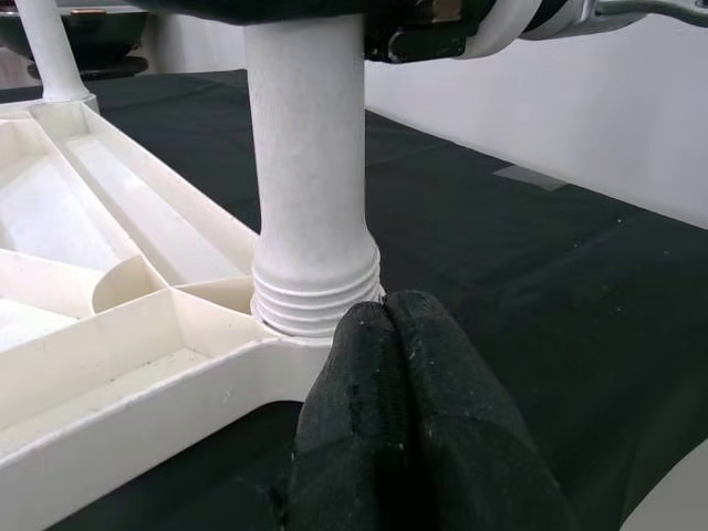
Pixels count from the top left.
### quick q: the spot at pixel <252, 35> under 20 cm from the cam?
Yes.

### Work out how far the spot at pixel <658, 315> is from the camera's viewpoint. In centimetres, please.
27.4 cm.

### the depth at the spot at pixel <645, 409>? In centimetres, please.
22.0 cm.

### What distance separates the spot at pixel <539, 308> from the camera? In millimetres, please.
280 mm.

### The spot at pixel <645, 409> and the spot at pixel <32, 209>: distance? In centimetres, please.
41.5 cm.

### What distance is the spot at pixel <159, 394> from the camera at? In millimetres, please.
168 mm.

